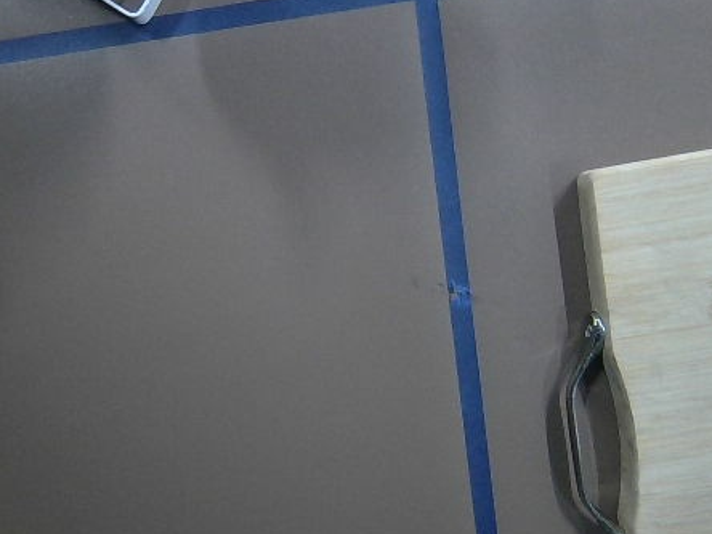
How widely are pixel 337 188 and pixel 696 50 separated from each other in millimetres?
167

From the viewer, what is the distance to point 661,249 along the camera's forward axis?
0.336m

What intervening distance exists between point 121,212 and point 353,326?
0.119m

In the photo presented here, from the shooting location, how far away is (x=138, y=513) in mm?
345

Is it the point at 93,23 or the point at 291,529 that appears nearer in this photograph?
the point at 93,23

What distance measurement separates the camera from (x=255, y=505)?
1.142 ft

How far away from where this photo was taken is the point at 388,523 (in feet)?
1.154

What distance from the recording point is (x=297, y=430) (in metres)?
0.346

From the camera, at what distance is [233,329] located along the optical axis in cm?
34.1

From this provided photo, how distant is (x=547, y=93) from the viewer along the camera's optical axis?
34.1cm

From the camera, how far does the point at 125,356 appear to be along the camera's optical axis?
1.114ft

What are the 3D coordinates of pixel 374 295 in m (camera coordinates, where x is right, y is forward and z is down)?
(0.008, 0.344, 0.013)

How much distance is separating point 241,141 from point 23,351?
0.463 ft

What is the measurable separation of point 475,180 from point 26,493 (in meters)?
0.257

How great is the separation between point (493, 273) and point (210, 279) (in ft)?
0.423

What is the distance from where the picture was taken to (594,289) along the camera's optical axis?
1.128 ft

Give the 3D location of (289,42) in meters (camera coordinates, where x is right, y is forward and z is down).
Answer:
(-0.030, 0.333, -0.099)

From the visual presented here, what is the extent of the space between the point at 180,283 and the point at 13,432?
10.8 cm

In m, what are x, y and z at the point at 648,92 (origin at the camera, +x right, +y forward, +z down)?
(0.128, 0.343, -0.076)
